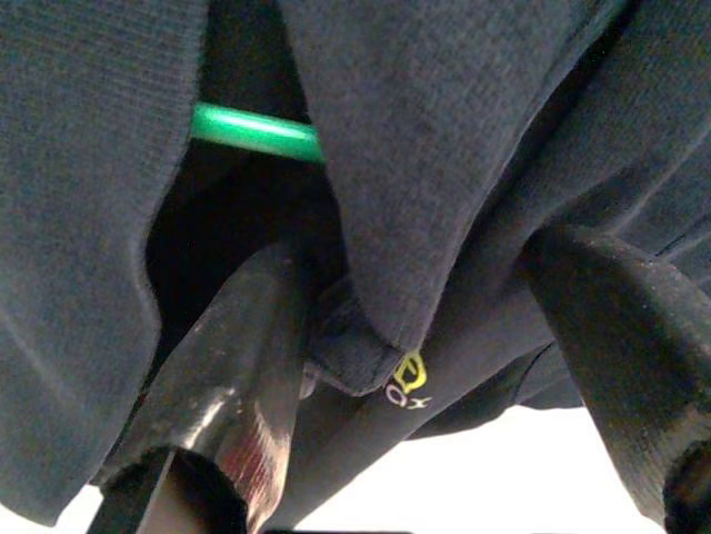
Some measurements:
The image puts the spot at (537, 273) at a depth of 0.094 m.
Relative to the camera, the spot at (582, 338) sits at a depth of 0.079 m.
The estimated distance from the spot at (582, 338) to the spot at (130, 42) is 0.085 m.
